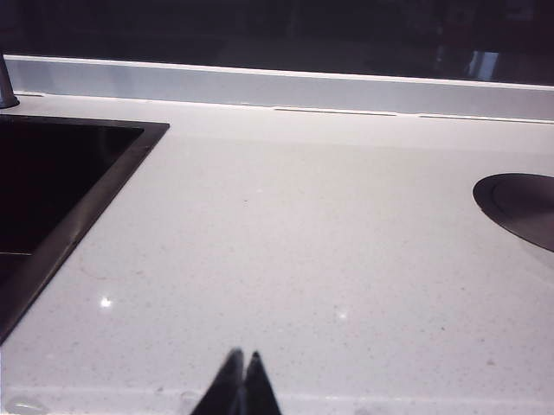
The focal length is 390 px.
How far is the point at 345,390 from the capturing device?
0.197m

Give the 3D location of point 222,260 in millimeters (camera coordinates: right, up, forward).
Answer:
(-45, -37, 282)

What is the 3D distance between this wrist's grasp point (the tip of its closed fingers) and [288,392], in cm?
11.4

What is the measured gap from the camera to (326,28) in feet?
2.052

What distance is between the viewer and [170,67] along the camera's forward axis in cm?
63.2

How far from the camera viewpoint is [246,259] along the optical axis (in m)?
0.284

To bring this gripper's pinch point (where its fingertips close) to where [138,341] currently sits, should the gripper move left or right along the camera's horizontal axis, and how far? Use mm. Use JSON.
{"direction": "left", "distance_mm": 71}

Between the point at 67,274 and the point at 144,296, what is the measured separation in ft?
0.194

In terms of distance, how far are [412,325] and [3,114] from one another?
58.1cm

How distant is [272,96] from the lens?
0.646m

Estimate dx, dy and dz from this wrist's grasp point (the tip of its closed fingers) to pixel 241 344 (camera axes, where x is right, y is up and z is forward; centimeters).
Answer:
(-1.4, -3.8, 12.3)

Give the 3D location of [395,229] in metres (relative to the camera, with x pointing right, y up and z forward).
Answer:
(0.093, -0.018, 0.330)

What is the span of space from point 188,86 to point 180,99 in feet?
0.084

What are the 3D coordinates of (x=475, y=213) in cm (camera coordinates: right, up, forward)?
(17.5, -0.4, 36.2)

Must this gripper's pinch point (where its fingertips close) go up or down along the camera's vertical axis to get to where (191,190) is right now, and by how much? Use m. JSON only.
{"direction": "up", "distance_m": 0.055}

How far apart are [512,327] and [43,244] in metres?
0.319

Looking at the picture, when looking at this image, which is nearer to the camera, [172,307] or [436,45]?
[172,307]

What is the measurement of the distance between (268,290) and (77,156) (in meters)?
0.287

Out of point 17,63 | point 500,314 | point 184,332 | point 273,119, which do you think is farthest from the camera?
point 17,63

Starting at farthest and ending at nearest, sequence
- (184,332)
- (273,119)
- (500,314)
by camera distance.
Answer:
(273,119) > (500,314) > (184,332)

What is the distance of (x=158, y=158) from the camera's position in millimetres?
431

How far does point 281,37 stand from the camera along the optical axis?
0.634m

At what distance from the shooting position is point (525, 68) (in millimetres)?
644

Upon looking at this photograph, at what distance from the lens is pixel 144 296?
246mm

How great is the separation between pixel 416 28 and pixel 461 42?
0.077 metres

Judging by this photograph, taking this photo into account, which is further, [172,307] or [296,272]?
[296,272]

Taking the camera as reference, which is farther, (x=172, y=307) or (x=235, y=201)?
(x=235, y=201)
